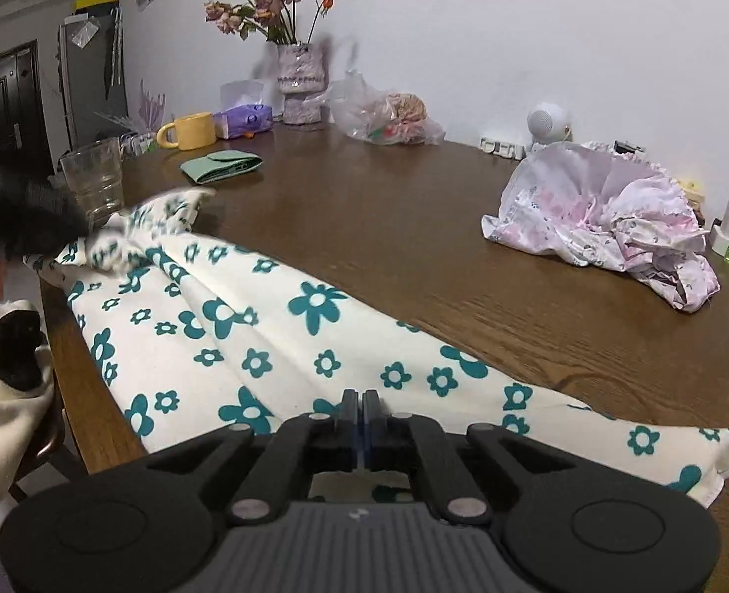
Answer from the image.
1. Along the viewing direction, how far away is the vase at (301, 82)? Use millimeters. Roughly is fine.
899
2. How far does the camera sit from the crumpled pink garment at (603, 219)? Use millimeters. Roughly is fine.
338
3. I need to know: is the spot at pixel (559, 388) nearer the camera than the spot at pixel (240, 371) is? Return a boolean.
False
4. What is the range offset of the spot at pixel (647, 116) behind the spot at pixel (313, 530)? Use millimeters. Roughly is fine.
420
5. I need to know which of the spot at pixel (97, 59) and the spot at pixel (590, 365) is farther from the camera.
spot at pixel (97, 59)
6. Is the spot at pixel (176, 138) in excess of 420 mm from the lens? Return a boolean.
True
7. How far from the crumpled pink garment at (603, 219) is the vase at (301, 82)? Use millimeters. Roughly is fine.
872
